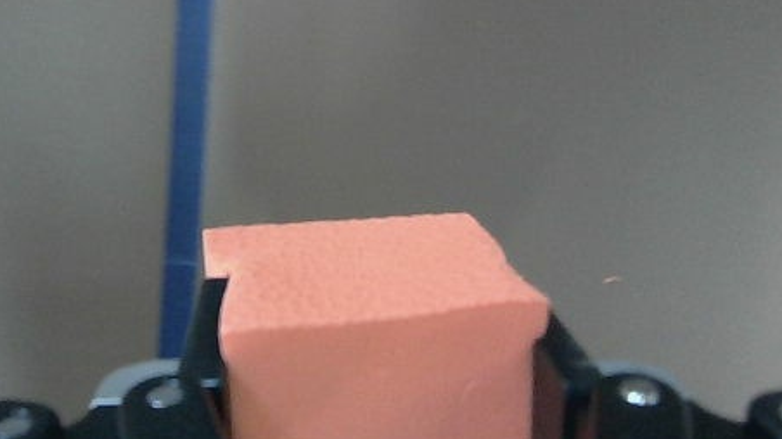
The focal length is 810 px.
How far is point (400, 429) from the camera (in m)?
0.127
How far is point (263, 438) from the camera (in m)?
0.124
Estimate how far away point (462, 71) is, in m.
0.212
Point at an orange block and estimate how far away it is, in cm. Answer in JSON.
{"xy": [376, 337], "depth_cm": 12.6}
